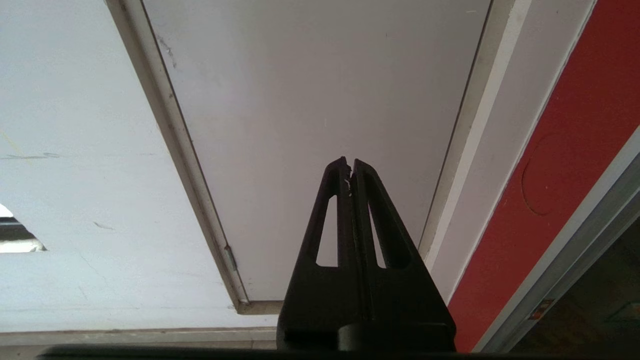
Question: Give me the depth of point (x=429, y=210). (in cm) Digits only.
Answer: 76.6

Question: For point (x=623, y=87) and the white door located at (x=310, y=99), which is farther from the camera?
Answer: white door located at (x=310, y=99)

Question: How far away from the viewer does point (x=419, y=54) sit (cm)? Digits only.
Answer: 51.7

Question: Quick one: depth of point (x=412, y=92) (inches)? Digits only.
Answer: 22.1

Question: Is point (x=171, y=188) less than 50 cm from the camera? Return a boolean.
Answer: False

